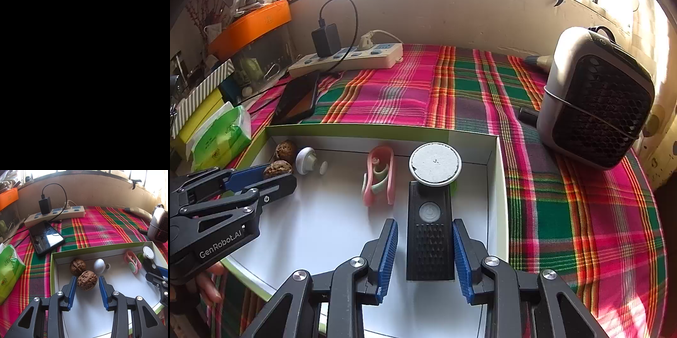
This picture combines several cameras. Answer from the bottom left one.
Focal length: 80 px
Less than 40mm between the lens and the walnut @ column 87, row 282? Return JSON. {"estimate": false}
Next, the distance between the walnut @ column 87, row 282 and the tray @ column 94, row 312. Answer in millimeters. Return JSON. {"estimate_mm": 51}
Tell me the distance from the viewpoint to the tray @ column 94, row 312. Answer in millimeters. Return JSON. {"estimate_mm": 96}
Find out if the surface at column 55, row 211 is farther than 100mm from the camera
Return JSON. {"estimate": true}
Please determine how far apart the surface at column 112, row 252 and the surface at column 84, row 296 are. Answer in millimeters. Return JSON. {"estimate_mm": 97}
Work out how far the surface at column 114, row 302 is from the camera's viewpoint. Answer in millimeters. Return JSON. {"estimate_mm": 65}
